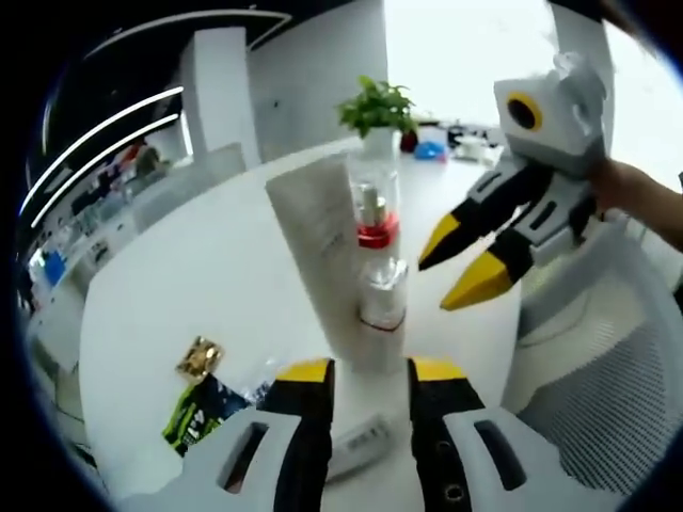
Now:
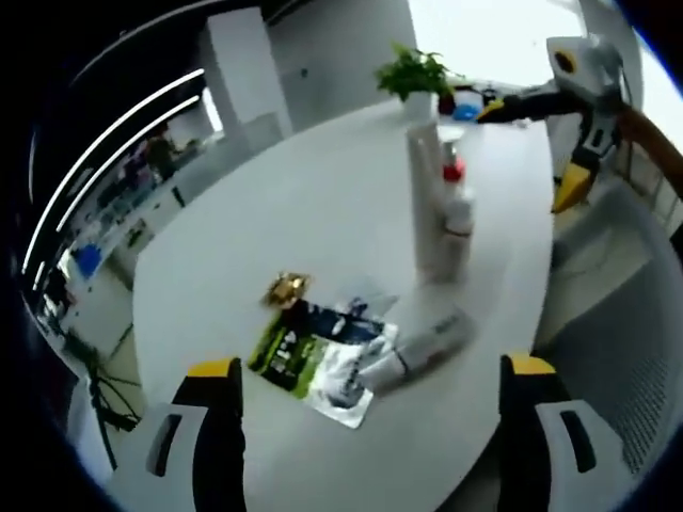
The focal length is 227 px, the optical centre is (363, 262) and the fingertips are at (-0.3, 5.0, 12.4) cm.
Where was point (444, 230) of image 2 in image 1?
[360, 320]
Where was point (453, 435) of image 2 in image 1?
out of view
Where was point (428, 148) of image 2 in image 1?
[324, 209]
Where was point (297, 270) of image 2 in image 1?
[212, 337]
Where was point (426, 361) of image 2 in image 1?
[333, 477]
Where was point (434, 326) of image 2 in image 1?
[348, 442]
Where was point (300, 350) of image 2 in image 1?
[207, 432]
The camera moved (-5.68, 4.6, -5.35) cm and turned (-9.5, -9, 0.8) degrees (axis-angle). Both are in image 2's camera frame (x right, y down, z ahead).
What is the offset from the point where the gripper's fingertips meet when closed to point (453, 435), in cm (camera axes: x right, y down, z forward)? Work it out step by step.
Same point in image 1: out of view, so can't triangulate
Estimated depth: about 15.0 cm
Right of the camera: about 8.2 cm
Down from the camera: about 15.8 cm
From the fingertips = (right, down, depth) - fingertips = (8.2, 15.8, 15.0) - (-0.3, 5.0, 12.4) = (8.5, 10.8, 2.6) cm
Between the fingers? no
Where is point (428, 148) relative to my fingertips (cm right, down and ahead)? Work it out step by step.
Same point in image 1: (324, 209)
Lens distortion: too large to triangulate
Estimated depth: about 15.7 cm
Right of the camera: about 5.1 cm
Down from the camera: about -8.9 cm
From the fingertips = (right, down, depth) - fingertips = (5.1, -8.9, 15.7) - (-0.3, 5.0, 12.4) = (5.4, -13.9, 3.3) cm
Between the fingers? no
